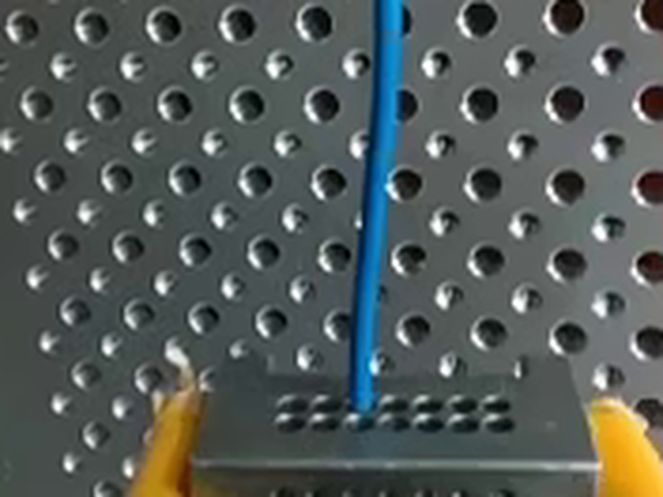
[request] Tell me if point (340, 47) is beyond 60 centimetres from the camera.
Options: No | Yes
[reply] No
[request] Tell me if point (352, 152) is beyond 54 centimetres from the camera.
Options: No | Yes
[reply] No
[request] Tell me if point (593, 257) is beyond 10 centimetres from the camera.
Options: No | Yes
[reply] Yes
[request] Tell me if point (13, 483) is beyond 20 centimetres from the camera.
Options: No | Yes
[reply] Yes
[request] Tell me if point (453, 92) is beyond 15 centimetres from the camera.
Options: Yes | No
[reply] Yes
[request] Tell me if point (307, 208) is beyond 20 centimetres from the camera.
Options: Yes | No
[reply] Yes
